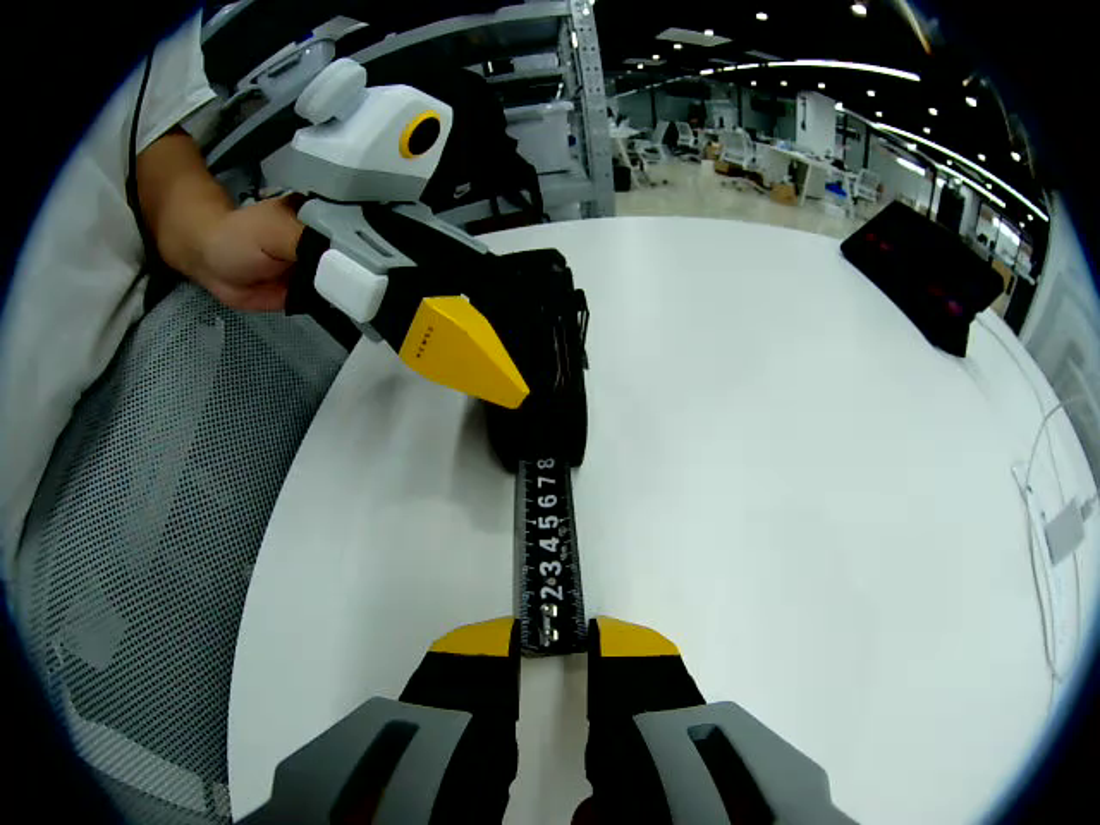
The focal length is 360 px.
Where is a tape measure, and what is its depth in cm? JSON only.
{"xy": [552, 600], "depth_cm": 11.3}
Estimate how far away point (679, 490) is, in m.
0.160
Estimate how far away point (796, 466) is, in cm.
15.8
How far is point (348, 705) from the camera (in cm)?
10.5
